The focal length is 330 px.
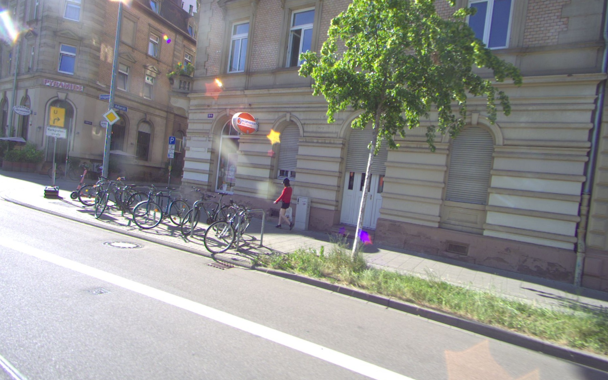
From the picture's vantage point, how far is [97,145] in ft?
80.1

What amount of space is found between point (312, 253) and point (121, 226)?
194 inches

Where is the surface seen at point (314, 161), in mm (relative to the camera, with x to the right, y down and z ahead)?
(354, -917, 11153)

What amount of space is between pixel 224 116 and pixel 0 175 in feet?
47.4

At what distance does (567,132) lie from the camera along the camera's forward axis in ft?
25.3

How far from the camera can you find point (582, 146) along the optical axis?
7480 mm

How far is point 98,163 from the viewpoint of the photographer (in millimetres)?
24349

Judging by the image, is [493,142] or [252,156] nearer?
[493,142]

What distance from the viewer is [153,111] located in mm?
28552

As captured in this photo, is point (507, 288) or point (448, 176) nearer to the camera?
point (507, 288)

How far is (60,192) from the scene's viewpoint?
1397 centimetres

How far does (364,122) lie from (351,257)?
135 inches

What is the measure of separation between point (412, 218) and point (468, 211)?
4.78 ft

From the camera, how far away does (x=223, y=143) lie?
46.9ft

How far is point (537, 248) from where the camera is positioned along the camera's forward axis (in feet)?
25.6

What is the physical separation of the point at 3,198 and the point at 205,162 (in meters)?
6.46

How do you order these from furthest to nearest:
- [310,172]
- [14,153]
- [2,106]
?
1. [2,106]
2. [14,153]
3. [310,172]

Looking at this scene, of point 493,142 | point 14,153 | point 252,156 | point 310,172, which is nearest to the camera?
point 493,142

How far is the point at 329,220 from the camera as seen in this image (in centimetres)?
1065

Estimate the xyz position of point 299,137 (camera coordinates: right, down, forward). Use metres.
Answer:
(-0.17, -1.72, 11.46)

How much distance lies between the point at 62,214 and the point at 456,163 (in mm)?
10879

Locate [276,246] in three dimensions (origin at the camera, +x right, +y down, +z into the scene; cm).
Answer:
(-68, 134, 819)

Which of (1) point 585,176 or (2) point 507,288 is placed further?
(1) point 585,176
